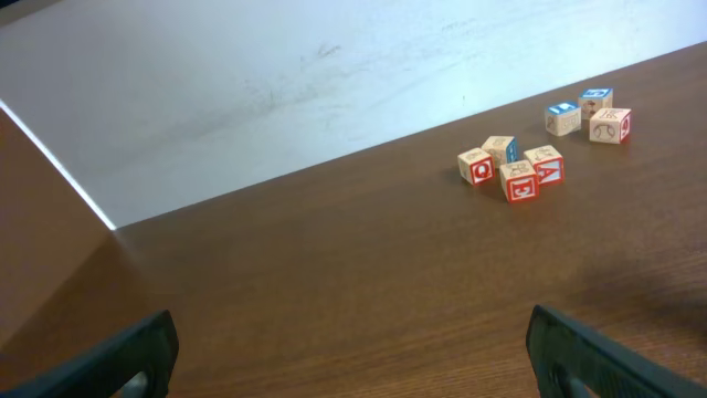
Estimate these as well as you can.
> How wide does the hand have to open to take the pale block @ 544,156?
Side to side, the width of the pale block @ 544,156 is about 29 millimeters.
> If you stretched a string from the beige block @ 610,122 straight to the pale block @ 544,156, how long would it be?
The Euclidean distance from the beige block @ 610,122 to the pale block @ 544,156 measures 94 millimeters.
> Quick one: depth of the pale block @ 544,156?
The pale block @ 544,156 has a depth from the camera of 377 millimeters.
